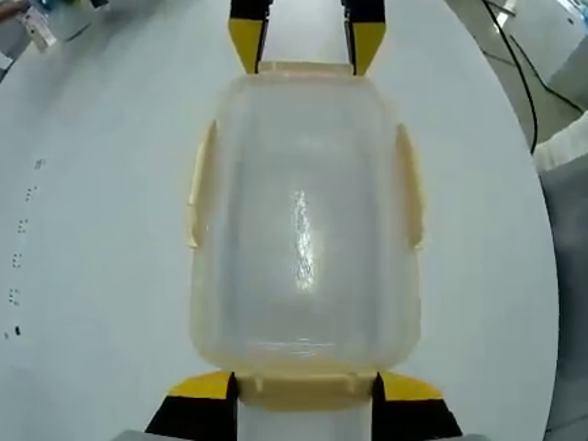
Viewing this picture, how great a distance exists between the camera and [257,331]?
16.5 cm

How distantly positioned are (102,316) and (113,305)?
0.02 metres

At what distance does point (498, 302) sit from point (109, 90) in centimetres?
47.8

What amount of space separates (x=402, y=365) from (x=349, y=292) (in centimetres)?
7.0

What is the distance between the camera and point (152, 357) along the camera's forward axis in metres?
0.17

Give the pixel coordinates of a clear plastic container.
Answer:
(304,223)

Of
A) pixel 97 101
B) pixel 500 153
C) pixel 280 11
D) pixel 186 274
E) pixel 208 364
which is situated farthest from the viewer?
pixel 280 11

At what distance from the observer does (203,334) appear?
0.558ft

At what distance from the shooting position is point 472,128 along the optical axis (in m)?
0.23

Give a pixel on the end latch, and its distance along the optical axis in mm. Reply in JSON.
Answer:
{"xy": [304, 388], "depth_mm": 99}

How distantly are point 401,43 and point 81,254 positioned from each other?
0.41 m

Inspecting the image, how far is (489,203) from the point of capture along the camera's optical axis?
20.3 cm

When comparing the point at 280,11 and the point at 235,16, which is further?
the point at 280,11

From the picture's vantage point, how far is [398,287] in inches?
7.03

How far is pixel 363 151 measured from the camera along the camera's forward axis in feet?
0.68

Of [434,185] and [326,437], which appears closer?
[326,437]

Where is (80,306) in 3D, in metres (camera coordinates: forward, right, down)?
(0.185, -0.193, 0.071)

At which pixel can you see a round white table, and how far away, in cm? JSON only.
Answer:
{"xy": [89, 247], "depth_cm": 20.2}

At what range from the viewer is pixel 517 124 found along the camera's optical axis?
0.768 ft

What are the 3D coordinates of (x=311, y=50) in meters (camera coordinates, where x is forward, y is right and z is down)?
(0.266, 0.016, -0.190)
